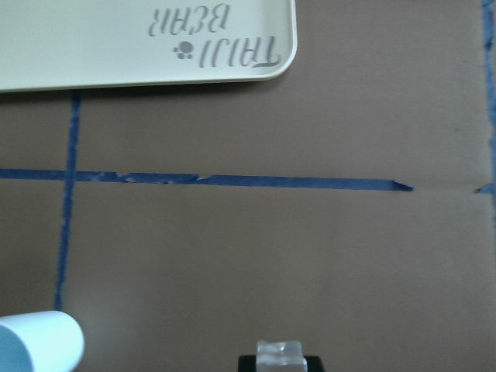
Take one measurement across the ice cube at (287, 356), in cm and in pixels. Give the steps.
True span: about 2.1 cm
Edge pixels: (256, 356), (304, 356)
Span in pixels = 304 - 256 = 48 px
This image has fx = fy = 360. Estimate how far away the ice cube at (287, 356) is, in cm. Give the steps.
Distance from the camera = focal length * true span / span in pixels = 360 * 2.1 / 48 = 15.8 cm
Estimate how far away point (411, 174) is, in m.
0.321
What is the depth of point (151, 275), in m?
0.329
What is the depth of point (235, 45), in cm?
34.9
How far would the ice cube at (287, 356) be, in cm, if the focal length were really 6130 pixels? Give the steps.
Distance from the camera = focal length * true span / span in pixels = 6130 * 2.1 / 48 = 268.2 cm
